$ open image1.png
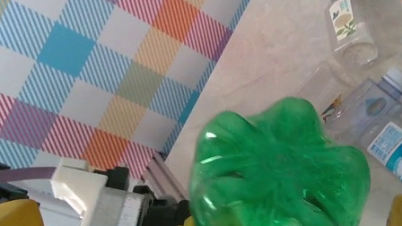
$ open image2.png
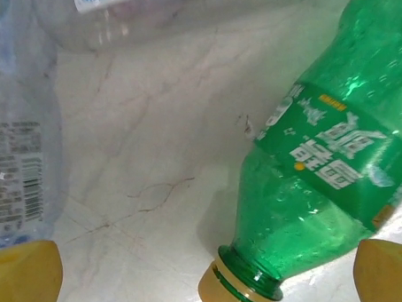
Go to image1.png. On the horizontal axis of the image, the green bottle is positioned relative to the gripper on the right.
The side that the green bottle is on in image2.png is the right.
